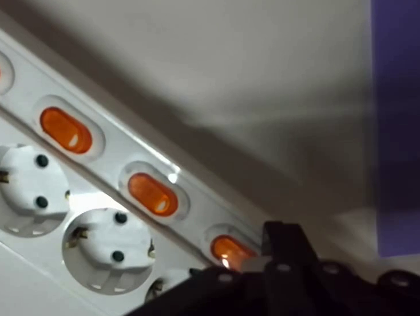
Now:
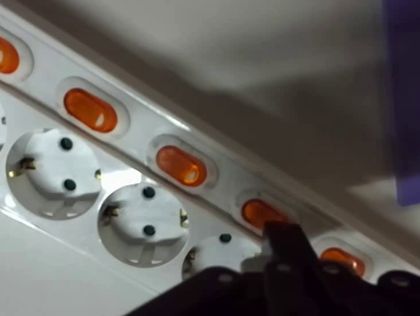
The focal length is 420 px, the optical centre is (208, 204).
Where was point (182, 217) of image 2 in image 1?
[151, 246]
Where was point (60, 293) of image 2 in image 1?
[25, 311]
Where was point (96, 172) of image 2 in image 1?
[67, 192]
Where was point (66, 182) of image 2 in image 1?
[38, 199]
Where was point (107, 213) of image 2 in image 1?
[76, 234]
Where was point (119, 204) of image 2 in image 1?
[89, 226]
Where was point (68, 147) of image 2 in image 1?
[43, 164]
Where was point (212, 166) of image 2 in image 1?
[183, 198]
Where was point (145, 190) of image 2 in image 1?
[117, 215]
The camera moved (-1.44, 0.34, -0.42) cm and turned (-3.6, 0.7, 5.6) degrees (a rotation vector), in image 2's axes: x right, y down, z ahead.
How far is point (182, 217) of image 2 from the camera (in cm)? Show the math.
In image 1: (151, 246)
Lens distortion: small
With the camera's turn undone = (151, 246) rotated by (3.6, -0.7, -5.6) degrees = (149, 225)
Disparity in x = 149 - 182 = -33 px
Pixels from centre = 149 - 208 = -59 px
Depth = (focal length * move right - pixels from centre * move ahead) / disparity = (420 * (-1.44) - (-59) * (-0.42)) / (-33) = (-604.8 - 24.78) / (-33) = -629.58 / (-33) = 19.1 cm
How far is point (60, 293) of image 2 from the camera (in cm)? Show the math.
In image 1: (25, 311)
Lens distortion: small
With the camera's turn undone = (25, 311) rotated by (3.6, -0.7, -5.6) degrees = (32, 301)
Disparity in x = 32 - 60 = -28 px
Pixels from centre = 32 - 208 = -176 px
Depth = (focal length * move right - pixels from centre * move ahead) / disparity = (420 * (-1.44) - (-176) * (-0.42)) / (-28) = (-604.8 - 73.92) / (-28) = -678.72 / (-28) = 24.2 cm
